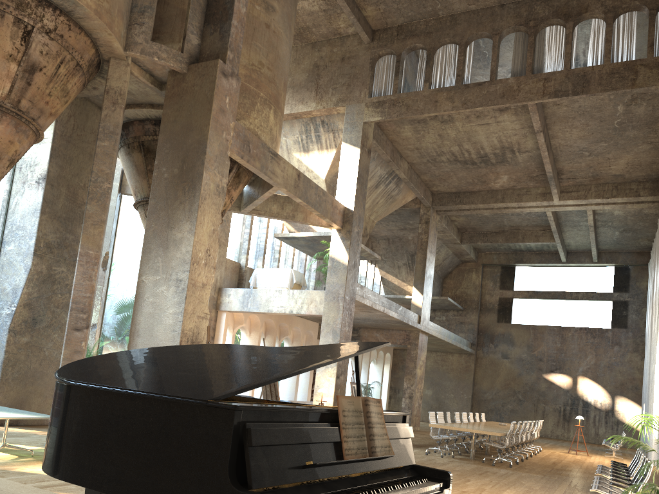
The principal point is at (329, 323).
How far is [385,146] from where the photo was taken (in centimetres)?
1786

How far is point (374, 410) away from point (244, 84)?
10.9 metres

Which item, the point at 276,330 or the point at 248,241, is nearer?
the point at 248,241

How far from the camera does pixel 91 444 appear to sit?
1.95 m

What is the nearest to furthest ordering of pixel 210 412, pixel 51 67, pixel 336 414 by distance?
pixel 210 412, pixel 336 414, pixel 51 67

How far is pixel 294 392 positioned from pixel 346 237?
8127 millimetres

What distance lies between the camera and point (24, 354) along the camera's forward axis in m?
10.6

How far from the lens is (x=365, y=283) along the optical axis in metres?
27.7

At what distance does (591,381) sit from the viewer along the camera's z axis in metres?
27.5

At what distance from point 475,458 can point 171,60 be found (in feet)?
35.3

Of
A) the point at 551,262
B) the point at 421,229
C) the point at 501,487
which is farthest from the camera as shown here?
the point at 551,262

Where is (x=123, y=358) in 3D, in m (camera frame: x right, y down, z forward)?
(-0.91, 0.16, 2.52)

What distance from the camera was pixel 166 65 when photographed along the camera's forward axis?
941 cm

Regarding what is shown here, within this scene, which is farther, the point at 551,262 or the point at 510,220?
the point at 551,262

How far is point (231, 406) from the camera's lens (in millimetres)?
1657

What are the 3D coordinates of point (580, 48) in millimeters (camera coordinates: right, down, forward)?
(8516, -9343, 19214)

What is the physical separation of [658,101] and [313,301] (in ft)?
33.6

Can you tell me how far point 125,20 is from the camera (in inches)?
356

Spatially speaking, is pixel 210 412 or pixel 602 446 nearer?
pixel 210 412

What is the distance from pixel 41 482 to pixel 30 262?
18.2 feet

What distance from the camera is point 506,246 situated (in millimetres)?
28705

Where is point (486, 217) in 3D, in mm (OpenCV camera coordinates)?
(6806, -4622, 24565)

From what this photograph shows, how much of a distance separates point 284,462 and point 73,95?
379 inches
